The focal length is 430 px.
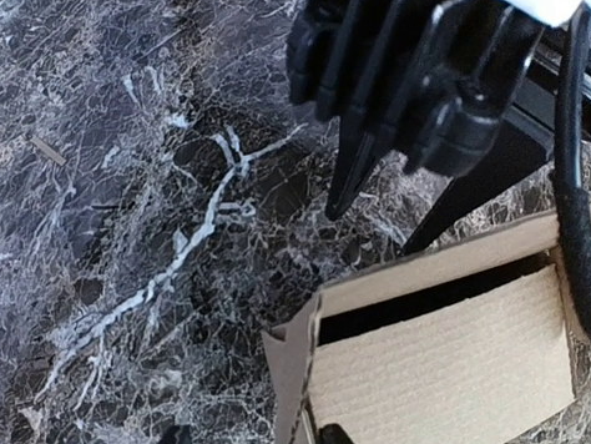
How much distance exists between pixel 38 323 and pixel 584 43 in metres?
0.264

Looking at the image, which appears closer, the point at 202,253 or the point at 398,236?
the point at 202,253

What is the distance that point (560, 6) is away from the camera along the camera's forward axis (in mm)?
54

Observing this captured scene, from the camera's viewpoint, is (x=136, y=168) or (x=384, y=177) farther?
(x=384, y=177)

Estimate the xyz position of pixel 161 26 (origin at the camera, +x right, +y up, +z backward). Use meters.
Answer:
(-0.090, 0.135, -0.263)

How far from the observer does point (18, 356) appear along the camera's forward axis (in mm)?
202

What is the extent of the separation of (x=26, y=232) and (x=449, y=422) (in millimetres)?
239

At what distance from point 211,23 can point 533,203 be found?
25.9 centimetres

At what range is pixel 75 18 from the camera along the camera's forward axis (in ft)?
0.839

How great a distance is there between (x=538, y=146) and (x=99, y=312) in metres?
0.221

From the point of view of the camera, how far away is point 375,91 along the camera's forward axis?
0.179ft

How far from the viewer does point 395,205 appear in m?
0.258

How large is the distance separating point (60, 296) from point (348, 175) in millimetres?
173

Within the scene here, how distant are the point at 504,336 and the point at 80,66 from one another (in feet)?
0.931

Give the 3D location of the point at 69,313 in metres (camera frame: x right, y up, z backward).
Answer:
(-0.126, -0.052, -0.214)

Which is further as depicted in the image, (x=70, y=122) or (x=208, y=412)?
(x=70, y=122)

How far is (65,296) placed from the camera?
0.215m

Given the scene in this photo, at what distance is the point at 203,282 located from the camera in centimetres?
23.0

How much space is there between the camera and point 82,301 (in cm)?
21.7

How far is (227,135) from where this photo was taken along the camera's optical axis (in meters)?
0.252

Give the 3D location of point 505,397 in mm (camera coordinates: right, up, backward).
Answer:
(78, -63, -135)
